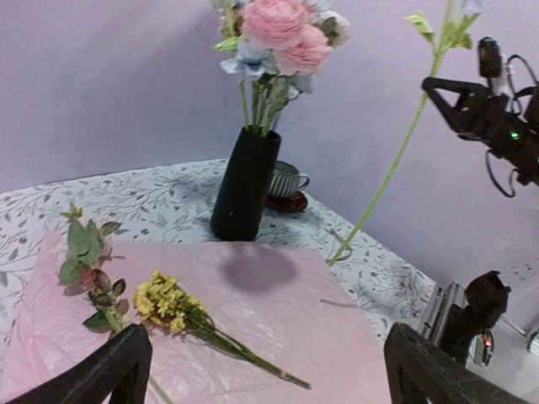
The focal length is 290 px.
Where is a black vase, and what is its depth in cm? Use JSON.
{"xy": [240, 202], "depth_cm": 50.1}
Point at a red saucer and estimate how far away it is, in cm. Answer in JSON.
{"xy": [298, 202], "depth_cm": 73.4}
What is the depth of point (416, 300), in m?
0.537
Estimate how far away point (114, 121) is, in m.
0.556
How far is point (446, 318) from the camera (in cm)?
49.9
